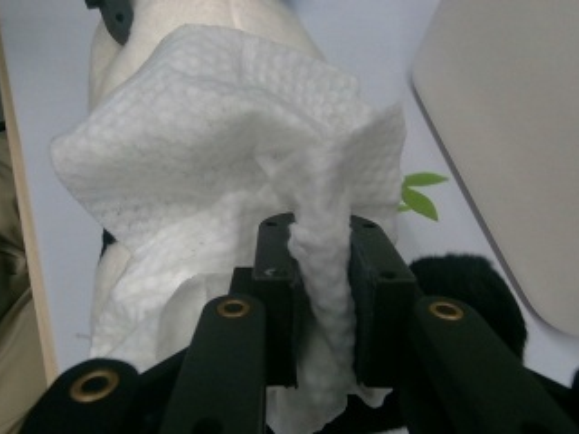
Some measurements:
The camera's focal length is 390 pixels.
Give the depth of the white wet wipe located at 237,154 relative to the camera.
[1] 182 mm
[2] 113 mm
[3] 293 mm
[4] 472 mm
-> 2
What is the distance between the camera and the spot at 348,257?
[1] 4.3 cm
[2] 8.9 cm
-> 2
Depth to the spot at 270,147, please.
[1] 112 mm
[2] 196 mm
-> 1
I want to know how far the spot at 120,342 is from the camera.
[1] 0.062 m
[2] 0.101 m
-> 2
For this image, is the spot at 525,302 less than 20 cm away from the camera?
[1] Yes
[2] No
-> 2
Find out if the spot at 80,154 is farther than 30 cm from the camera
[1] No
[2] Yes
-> 1
